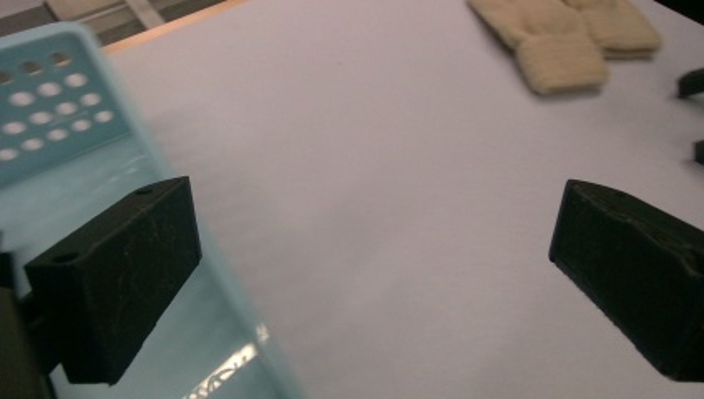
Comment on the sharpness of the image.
Somewhat blurry and grainy
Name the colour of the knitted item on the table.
Beige
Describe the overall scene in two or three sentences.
A pale tabletop is seen from between two dark gripper fingers. A light blue plastic basket with round holes sits on the left, and a beige knitted item lies near the top right. Part of another dark object shows at the right edge.
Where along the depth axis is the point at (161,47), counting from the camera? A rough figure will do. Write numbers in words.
Thirty-two centimetres.
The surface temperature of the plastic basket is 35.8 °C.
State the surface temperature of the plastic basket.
35.8 °C
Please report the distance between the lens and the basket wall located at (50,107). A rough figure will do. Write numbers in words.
Twenty-three centimetres.
